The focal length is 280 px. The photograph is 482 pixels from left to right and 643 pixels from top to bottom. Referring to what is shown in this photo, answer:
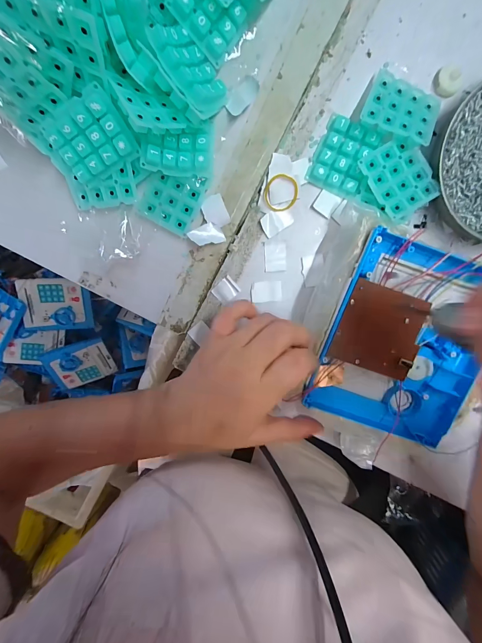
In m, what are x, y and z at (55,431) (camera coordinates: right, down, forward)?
(-0.160, 0.094, 0.243)

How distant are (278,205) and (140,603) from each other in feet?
0.957

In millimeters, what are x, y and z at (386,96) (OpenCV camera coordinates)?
(120, -185, 233)

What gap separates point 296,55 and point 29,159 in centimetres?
25.1

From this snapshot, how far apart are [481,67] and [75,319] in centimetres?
82.2

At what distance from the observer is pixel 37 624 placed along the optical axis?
13.6 cm

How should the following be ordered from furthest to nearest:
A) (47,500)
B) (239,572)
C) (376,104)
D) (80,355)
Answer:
(80,355) → (47,500) → (376,104) → (239,572)

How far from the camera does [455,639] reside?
0.177 metres

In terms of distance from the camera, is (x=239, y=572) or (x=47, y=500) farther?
(x=47, y=500)

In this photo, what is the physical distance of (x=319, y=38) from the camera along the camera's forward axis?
0.228 m

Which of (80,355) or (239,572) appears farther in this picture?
(80,355)

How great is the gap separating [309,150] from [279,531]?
0.307 m

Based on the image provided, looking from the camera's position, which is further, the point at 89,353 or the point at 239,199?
the point at 89,353

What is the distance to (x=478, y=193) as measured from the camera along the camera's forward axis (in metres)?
0.242

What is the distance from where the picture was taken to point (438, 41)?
235 millimetres

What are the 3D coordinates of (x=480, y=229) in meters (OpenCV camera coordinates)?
(0.207, -0.080, 0.244)

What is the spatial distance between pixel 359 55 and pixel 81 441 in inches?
15.95

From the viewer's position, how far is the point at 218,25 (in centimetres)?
20.9

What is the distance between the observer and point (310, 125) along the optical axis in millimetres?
249

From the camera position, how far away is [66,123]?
0.206m

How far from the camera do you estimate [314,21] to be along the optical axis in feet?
0.744

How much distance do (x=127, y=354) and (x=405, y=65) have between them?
77.8 centimetres

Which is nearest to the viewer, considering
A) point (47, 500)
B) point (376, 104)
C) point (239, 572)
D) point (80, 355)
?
point (239, 572)
